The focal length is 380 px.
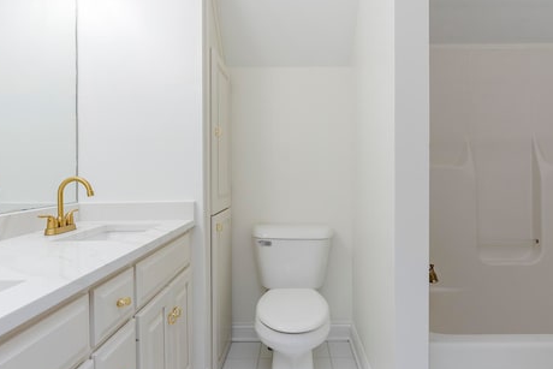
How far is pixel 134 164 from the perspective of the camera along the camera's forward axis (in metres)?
1.78

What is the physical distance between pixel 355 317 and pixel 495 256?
92 centimetres

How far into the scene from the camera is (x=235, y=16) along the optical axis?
7.04 feet

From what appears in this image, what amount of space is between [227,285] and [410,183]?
1326mm

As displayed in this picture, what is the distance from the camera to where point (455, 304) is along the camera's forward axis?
2.17 metres

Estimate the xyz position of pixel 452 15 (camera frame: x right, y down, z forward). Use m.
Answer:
(0.97, -0.93, 2.09)

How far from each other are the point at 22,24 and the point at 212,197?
1008mm

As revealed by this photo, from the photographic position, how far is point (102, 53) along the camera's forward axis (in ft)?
5.88

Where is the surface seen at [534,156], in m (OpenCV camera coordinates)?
(1.55, -0.16, 2.24)

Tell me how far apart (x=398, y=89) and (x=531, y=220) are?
1546 mm

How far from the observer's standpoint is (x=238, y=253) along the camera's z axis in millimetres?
2401

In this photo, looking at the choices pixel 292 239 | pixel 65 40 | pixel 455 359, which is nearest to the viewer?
pixel 455 359

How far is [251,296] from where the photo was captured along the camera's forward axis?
7.88ft

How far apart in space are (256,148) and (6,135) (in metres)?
1.30

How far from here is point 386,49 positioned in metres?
1.46

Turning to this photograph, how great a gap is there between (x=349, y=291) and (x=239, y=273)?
70cm

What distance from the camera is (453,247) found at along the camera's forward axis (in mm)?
2220

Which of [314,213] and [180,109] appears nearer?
[180,109]

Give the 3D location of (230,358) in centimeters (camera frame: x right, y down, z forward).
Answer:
(-26, 99, 214)

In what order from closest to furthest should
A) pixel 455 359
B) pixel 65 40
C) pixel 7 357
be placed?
1. pixel 7 357
2. pixel 455 359
3. pixel 65 40

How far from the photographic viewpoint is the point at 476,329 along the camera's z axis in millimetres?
2148

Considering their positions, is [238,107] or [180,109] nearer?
[180,109]

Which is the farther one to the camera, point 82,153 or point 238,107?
point 238,107
